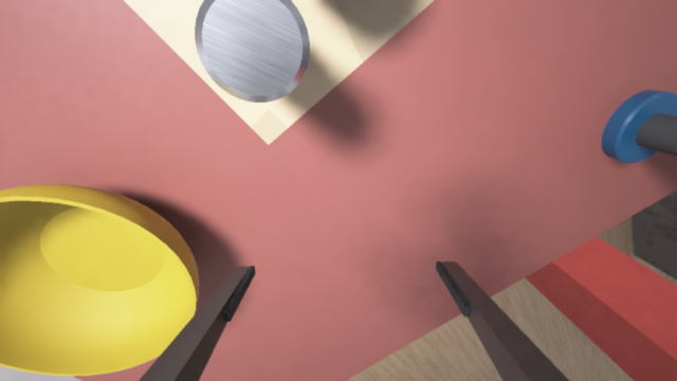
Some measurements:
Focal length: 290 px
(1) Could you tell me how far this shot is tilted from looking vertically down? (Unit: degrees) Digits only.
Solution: 29
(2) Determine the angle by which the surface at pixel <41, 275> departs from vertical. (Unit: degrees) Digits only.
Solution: 58
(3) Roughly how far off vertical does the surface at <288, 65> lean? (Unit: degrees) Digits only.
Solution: 90
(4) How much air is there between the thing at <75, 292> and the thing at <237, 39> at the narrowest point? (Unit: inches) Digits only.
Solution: 5.6
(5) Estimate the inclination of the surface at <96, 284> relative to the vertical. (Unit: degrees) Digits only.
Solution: 90
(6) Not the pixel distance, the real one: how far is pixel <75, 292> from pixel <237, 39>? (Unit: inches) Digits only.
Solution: 14.0
